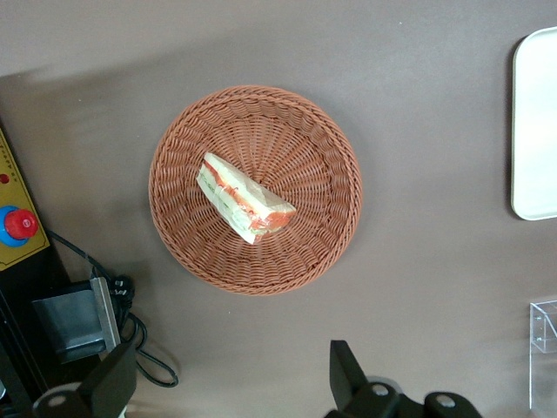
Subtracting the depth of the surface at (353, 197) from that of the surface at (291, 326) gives 12.2cm.
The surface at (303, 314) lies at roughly 57.1cm from the camera.
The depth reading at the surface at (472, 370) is 59.5cm.
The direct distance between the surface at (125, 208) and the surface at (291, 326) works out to 33.5cm.
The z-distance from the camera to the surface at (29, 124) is 49.7cm.
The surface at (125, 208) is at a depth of 52.8cm.
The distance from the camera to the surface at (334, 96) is 47.8cm.
